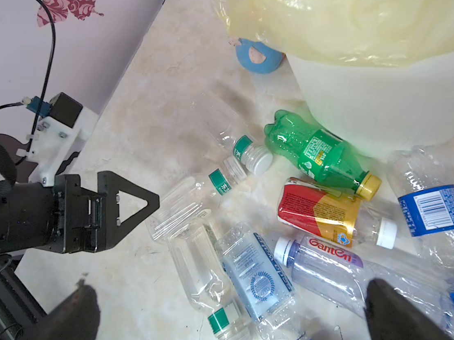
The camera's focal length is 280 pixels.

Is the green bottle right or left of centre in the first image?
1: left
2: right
2
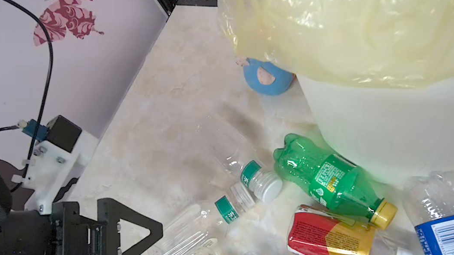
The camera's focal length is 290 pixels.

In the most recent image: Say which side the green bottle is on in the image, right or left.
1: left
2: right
2
